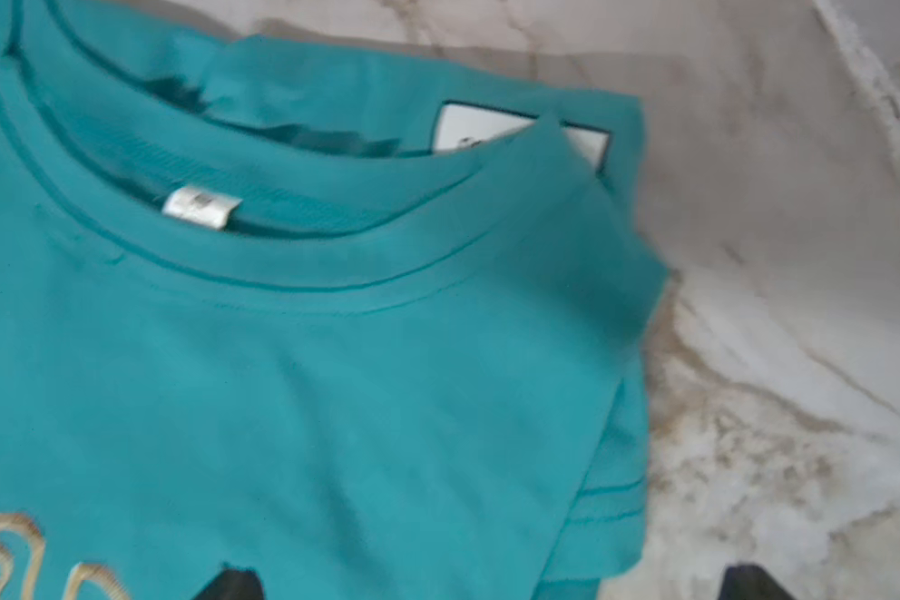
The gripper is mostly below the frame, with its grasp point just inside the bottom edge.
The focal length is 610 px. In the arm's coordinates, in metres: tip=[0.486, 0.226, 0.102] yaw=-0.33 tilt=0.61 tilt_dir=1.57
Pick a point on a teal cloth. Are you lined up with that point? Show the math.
Teal cloth: at (328, 395)
Going straight down, the gripper lands at: (553, 491)
Offset right in the image ≈ -0.063 m
Offset up in the image ≈ 0.021 m
Image right, in the arm's axes = (cos(yaw), sin(yaw)) = (cos(-0.33), sin(-0.33)) = (0.946, -0.324)
Image up, in the arm's axes = (-sin(yaw), cos(yaw)) = (0.324, 0.946)
Move = offset right × image right + offset up × image up = -0.063 × (0.946, -0.324) + 0.021 × (0.324, 0.946) = (-0.053, 0.040) m
Target = tip + move = (0.486, 0.226) + (-0.053, 0.040) = (0.433, 0.266) m
Length of the move = √((-0.053)² + 0.040²) = 0.066 m
Lined up (within 0.02 m)? 0.066 ≥ 0.02, so no
